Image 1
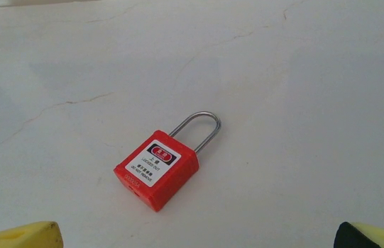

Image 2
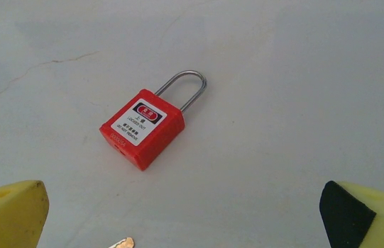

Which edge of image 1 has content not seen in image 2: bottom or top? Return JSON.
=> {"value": "top"}
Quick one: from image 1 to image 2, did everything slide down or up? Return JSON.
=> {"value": "up"}
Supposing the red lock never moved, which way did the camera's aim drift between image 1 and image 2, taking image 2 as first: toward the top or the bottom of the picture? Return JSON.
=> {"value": "the top"}
